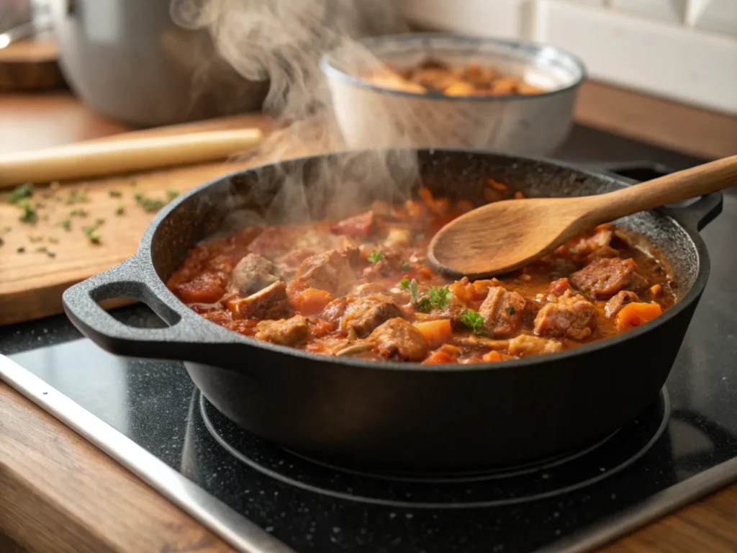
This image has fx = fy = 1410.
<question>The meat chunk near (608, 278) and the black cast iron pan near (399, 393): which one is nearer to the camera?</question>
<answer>black cast iron pan</answer>
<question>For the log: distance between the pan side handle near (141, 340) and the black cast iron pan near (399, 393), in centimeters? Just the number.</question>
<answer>11.5</answer>
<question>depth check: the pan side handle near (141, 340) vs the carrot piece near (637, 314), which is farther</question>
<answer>carrot piece</answer>
